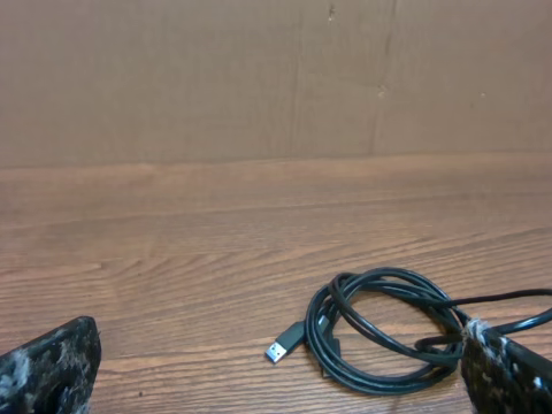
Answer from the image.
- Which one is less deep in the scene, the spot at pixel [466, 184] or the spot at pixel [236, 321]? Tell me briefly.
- The nearer one is the spot at pixel [236, 321].
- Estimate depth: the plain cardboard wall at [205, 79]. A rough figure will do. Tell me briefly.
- That's 55 centimeters.
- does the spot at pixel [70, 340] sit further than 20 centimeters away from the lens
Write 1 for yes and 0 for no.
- 0
